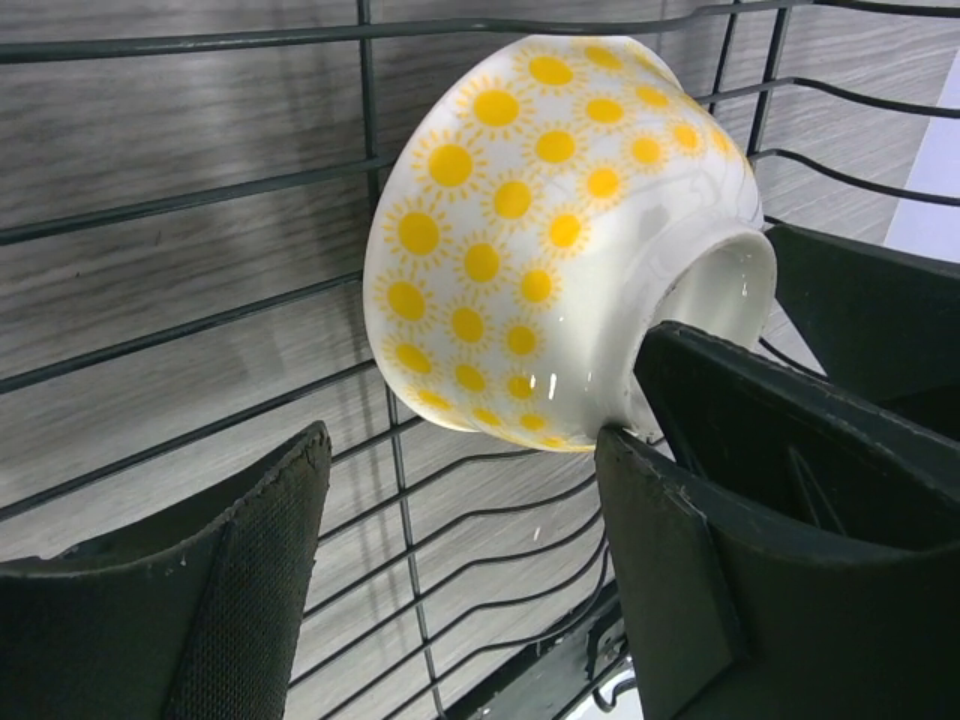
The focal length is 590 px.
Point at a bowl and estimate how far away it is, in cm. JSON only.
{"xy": [525, 225], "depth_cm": 12.0}
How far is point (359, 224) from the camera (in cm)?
15.9
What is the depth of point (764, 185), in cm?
28.7
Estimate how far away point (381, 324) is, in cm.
14.2
